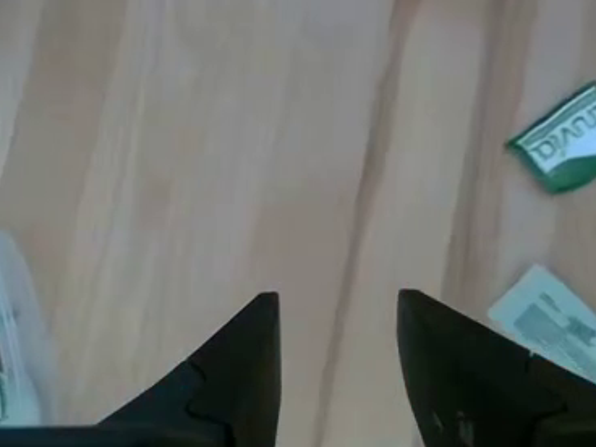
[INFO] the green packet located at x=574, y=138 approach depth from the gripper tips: 14.9 centimetres
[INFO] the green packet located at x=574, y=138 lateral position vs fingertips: 12.6 centimetres right
